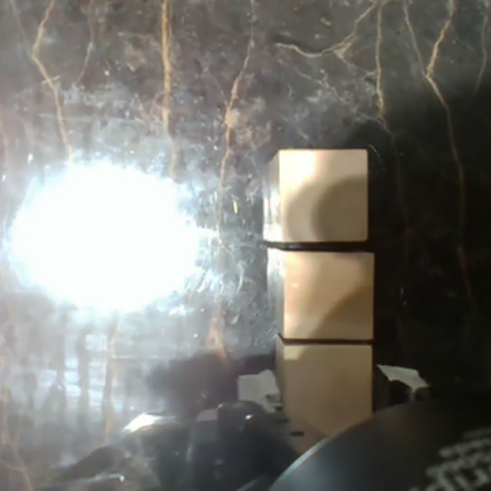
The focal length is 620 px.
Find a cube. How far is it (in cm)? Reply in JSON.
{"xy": [317, 177], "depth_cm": 20.2}
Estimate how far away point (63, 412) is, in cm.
23.4
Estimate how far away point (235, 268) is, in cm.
23.4
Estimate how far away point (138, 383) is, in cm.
23.4
